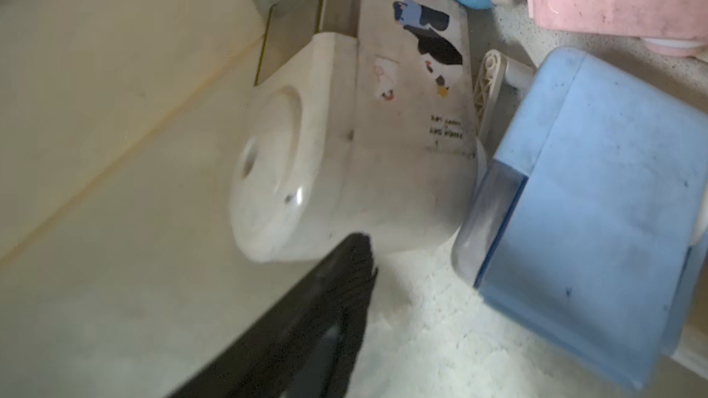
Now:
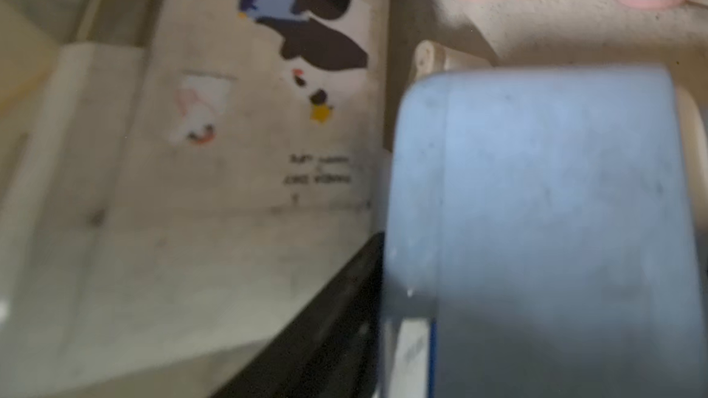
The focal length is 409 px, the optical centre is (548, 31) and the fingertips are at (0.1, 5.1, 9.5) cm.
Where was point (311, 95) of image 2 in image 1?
[436, 78]
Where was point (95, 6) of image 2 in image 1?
[324, 10]
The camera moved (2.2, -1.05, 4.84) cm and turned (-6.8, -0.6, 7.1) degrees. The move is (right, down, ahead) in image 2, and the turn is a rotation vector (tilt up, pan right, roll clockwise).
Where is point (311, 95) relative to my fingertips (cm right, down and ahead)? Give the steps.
Match in image 1: (436, 78)
Lens distortion: small
With the camera's turn undone = (436, 78) rotated by (6.8, 0.6, -7.1) degrees = (445, 42)
Shift in x = 445 - 311 = 134 px
Pixels from centre = 445 - 548 = -103 px
Depth = (focal length * move right - pixels from centre * move ahead) / shift = (409 * 2.2 - (-103) * 4.84) / 134 = (899.8 - (-498.52)) / 134 = 1398.32 / 134 = 10.4 cm
Right of the camera = (x - centre x) * depth / focal length = (311 - 548) * 10.4 / 409 = -6.0 cm
Down from the camera = (y - centre y) * depth / focal length = (95 - 31) * 10.4 / 409 = 1.6 cm
Offset = (right, down, depth) - fingertips = (-6.0, 1.6, 10.4) - (0.1, 5.1, 9.5) = (-6.1, -3.5, 0.9) cm
Between the fingers? no
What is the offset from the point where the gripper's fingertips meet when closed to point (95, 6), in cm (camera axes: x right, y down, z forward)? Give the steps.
Match in image 1: (324, 10)
Lens distortion: small
With the camera's turn undone = (324, 10) rotated by (6.8, 0.6, -7.1) degrees = (324, -11)
Shift in x = 324 - 95 = 229 px
Pixels from centre = 324 - 548 = -224 px
Depth = (focal length * move right - pixels from centre * move ahead) / shift = (409 * 2.2 - (-224) * 4.84) / 229 = (899.8 - (-1084.16)) / 229 = 1983.96 / 229 = 8.7 cm
Right of the camera = (x - centre x) * depth / focal length = (95 - 548) * 8.7 / 409 = -9.6 cm
Down from the camera = (y - centre y) * depth / focal length = (6 - 31) * 8.7 / 409 = -0.5 cm
Offset = (right, down, depth) - fingertips = (-9.6, -0.5, 8.7) - (0.1, 5.1, 9.5) = (-9.7, -5.6, -0.8) cm
Between the fingers? no
